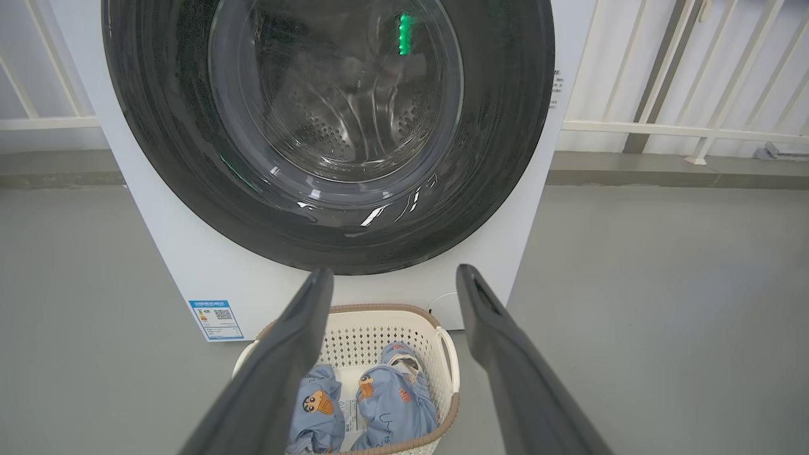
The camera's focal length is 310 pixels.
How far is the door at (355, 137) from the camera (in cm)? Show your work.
Physical span ≈ 45.8 cm
Endpoints: (134, 137), (538, 137)
Apparent span = 538 − 134 = 404 px
Distance from the camera = focal length × physical span ÷ apparent span = 310 × 45.8 ÷ 404 = 35.1 cm
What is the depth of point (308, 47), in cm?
37.5
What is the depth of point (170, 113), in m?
0.343
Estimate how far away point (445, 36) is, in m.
0.340
